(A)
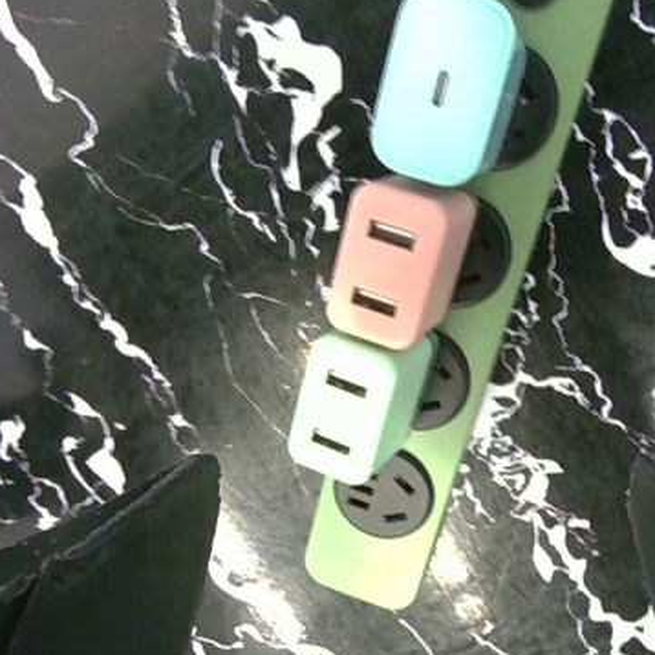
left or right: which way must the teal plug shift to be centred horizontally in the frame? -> Left
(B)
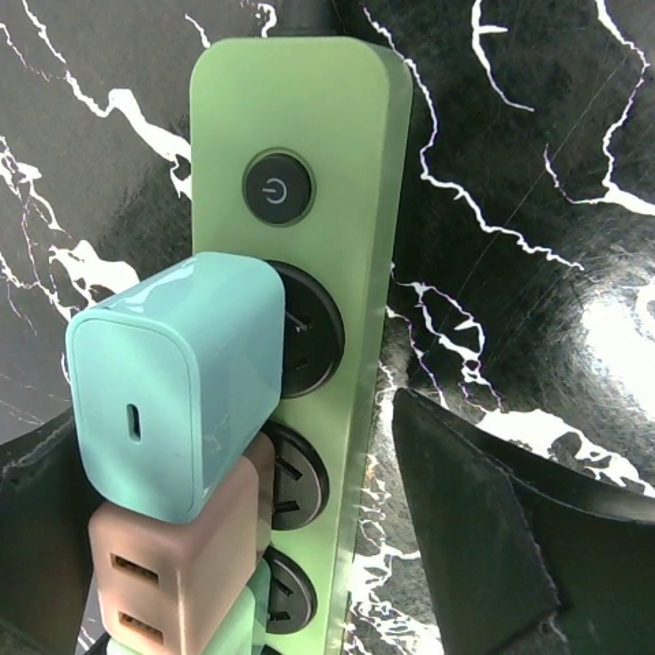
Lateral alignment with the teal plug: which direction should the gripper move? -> Left
